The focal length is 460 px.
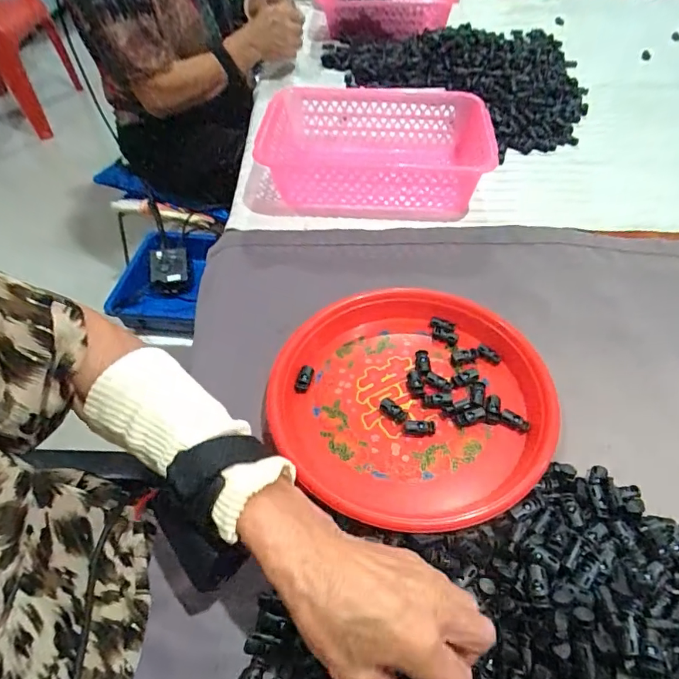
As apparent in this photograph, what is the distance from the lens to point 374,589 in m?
0.233

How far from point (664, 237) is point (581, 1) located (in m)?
1.085

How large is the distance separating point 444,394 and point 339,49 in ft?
2.984

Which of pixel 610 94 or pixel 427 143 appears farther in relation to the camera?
pixel 610 94

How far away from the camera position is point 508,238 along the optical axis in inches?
23.39

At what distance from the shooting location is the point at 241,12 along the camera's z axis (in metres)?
1.013

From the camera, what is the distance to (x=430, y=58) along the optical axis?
0.915 meters

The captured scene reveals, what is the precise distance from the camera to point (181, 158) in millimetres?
993

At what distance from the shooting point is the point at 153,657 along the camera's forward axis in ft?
1.015

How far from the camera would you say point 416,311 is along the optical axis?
503mm

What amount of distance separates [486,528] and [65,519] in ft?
0.967

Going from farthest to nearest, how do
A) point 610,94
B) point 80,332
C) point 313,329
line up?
point 610,94 → point 313,329 → point 80,332

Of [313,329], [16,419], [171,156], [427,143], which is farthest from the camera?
[171,156]

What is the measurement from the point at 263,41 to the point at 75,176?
1373 millimetres

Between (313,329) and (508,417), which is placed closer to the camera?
(508,417)

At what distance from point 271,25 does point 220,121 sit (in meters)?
0.209

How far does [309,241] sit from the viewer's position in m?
0.603

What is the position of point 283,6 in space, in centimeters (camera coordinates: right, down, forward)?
(-10.1, -62.5, 92.4)

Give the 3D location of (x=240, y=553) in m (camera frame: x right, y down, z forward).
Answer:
(-0.064, 0.141, 0.297)

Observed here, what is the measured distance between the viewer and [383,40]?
3.569 feet

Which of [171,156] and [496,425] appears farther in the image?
[171,156]

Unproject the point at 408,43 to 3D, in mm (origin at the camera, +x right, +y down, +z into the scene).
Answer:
(149, -615, 1000)

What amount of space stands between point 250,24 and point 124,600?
3.387 feet
